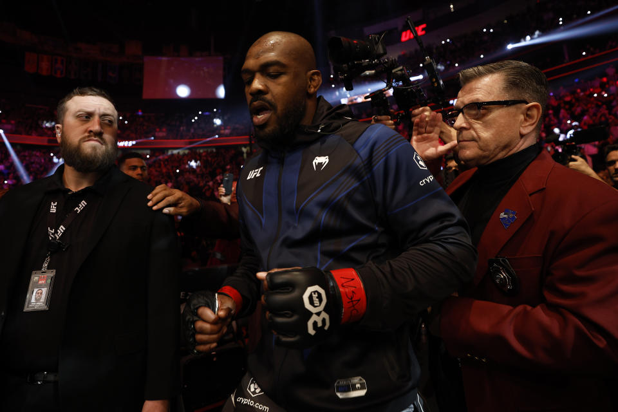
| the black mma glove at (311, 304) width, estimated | 119 millimeters |
